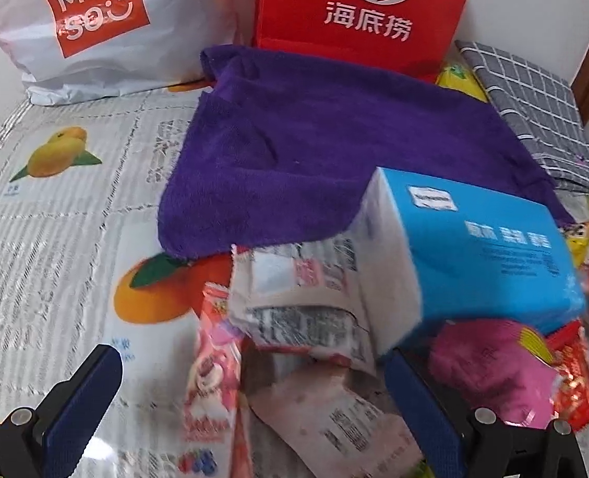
The camera's distance to the fruit-print tablecloth at column 51, row 260 comes out to 15 centimetres.
Weighing the pale pink packet at column 343, row 432 against the purple towel at column 312, row 141 for camera distance, the nearer is the pale pink packet.
The camera is separated from the blue box at column 484, row 255 by 14 centimetres.
Relative to the camera, the pink stick packet at column 207, row 422 sits at a depth of 10 centimetres.
The distance from the camera to pixel column 259, row 261 is 16 centimetres.
Along the camera's viewing axis, pixel column 290, row 19 is 27 centimetres out.
